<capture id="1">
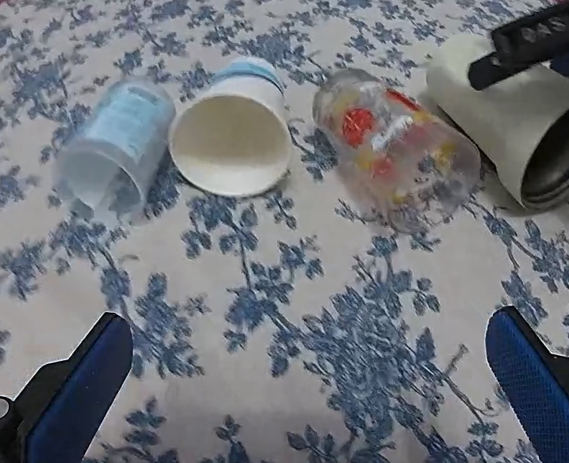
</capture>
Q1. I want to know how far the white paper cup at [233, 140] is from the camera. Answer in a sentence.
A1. It's roughly 252 mm from the lens.

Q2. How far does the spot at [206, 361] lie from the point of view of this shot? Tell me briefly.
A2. Approximately 202 mm.

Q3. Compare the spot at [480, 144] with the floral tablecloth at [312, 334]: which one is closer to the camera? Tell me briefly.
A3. Closer: the floral tablecloth at [312, 334]

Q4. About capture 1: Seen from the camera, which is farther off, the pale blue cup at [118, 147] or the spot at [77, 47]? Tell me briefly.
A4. The spot at [77, 47], by depth.

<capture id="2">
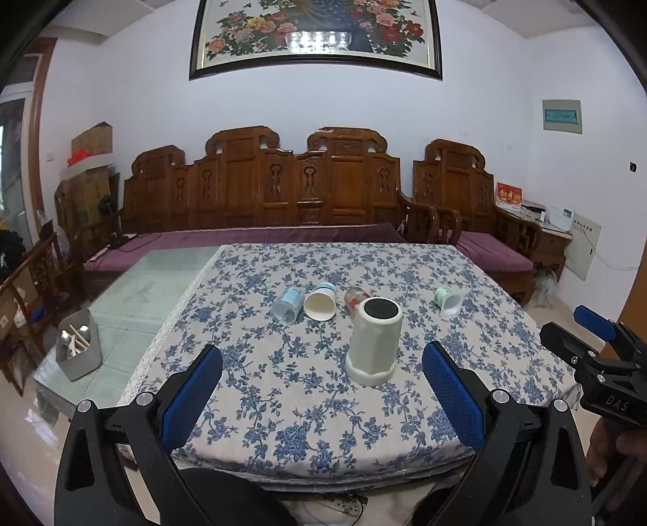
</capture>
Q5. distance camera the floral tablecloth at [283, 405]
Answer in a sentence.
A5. The camera is 356 mm from the floral tablecloth at [283, 405].

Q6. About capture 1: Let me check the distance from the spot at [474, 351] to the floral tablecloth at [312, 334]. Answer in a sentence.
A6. It comes to 83 mm.

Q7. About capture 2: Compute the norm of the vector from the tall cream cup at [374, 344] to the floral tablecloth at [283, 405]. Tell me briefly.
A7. 175 mm or so.

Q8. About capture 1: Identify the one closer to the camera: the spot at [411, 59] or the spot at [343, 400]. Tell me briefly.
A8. The spot at [343, 400], it seems.

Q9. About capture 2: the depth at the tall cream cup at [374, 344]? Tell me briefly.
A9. 355 mm or so.

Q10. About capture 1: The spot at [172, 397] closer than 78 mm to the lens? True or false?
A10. False.

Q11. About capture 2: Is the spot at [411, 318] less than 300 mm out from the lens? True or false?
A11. False.

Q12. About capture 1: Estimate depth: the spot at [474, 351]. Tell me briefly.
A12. Approximately 205 mm.

